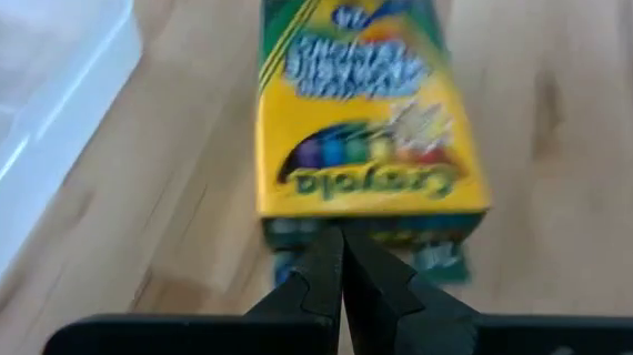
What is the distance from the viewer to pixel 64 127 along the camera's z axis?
144mm

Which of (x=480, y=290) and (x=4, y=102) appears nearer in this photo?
(x=480, y=290)

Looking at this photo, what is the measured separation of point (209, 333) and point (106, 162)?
0.140m

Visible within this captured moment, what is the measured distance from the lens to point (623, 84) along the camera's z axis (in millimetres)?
183

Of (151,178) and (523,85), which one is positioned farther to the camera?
(523,85)

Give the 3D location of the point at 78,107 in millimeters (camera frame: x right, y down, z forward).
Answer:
(-99, -29, 148)

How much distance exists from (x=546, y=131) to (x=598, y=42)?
74mm

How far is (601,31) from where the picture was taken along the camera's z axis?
0.655 ft

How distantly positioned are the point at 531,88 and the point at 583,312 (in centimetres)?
10.6

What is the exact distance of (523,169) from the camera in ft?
0.519

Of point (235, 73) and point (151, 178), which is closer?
point (151, 178)

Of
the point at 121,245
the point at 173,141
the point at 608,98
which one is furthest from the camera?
the point at 608,98

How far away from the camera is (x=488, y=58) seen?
18.6cm

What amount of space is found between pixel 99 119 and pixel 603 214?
0.724ft

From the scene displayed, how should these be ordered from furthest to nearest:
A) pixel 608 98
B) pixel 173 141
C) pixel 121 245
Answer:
pixel 608 98 > pixel 173 141 > pixel 121 245

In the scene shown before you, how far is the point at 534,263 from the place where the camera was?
0.458 feet

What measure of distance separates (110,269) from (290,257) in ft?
0.216

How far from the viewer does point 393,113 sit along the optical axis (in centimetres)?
12.3

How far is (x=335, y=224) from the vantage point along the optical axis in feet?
0.359

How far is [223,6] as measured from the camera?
0.625 ft

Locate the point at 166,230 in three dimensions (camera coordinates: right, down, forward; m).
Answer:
(-0.058, 0.020, 0.137)

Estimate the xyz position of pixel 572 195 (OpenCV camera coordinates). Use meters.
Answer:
(0.110, 0.008, 0.154)

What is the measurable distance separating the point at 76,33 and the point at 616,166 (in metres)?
0.261
